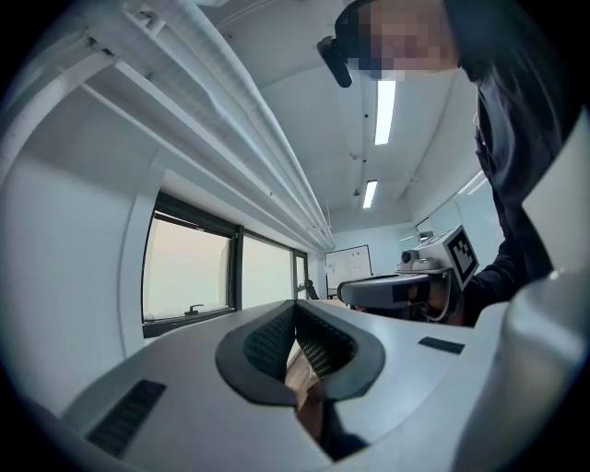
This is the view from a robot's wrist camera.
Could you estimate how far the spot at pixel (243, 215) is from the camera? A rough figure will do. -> Looks like 121 centimeters.
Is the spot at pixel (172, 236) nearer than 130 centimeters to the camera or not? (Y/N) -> Y
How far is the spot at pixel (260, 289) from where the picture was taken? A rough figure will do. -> That's 174 centimeters.
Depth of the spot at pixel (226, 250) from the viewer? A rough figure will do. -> The spot at pixel (226, 250) sits about 133 centimeters away.
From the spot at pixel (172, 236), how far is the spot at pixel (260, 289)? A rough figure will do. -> I'd say 124 centimeters.
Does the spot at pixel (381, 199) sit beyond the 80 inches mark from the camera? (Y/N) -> Y
